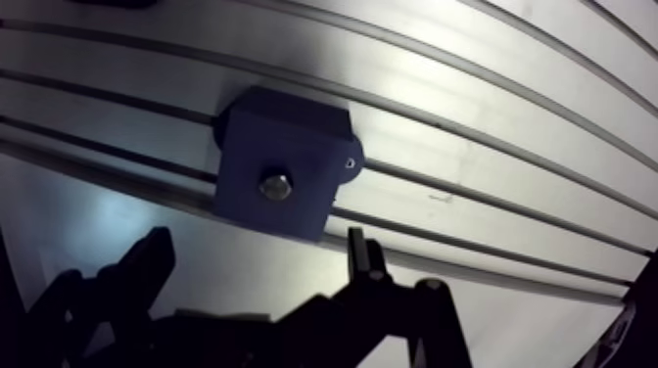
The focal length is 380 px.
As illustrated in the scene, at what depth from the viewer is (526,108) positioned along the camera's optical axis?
0.881 ft

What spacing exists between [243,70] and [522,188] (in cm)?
25.5

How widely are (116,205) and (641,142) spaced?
51.3cm

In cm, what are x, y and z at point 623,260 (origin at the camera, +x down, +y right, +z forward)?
(8.1, 36.2, 34.4)

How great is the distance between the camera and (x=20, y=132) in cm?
28.5

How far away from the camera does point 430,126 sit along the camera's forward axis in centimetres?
28.0

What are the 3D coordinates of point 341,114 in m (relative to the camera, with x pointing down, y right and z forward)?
(-0.056, 0.011, 0.258)

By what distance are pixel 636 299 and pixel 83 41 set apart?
2.295 ft

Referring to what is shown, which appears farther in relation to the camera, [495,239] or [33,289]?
[33,289]

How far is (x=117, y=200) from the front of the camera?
0.303 m

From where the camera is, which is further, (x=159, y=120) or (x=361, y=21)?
(x=159, y=120)

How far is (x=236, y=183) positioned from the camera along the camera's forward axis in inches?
8.94

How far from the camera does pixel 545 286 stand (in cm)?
35.5

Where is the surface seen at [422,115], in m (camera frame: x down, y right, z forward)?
(-0.062, 0.076, 0.284)

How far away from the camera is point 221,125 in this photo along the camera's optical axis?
0.270m

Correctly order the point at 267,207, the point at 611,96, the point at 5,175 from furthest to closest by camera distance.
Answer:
the point at 5,175, the point at 611,96, the point at 267,207

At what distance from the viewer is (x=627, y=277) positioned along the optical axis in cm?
35.6

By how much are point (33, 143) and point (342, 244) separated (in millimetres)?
324

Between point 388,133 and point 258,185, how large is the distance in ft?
0.373

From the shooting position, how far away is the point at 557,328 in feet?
1.235

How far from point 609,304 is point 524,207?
0.738ft

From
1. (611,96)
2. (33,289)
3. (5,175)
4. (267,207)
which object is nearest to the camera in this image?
(267,207)

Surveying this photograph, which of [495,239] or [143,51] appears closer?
[143,51]
